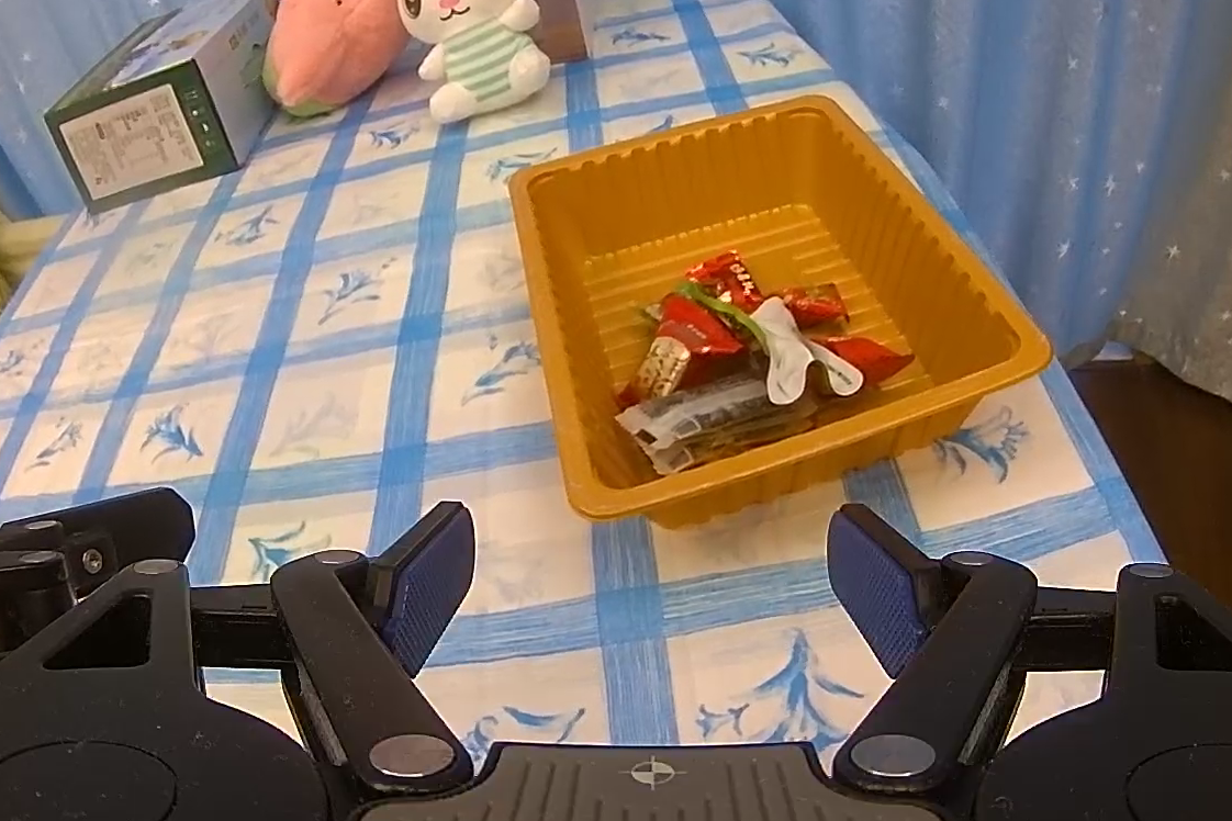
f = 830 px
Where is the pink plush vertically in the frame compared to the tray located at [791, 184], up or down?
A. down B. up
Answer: B. up
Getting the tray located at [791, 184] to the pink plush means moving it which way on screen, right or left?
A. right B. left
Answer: B. left
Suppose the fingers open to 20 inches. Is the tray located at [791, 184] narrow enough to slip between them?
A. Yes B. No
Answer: A. Yes
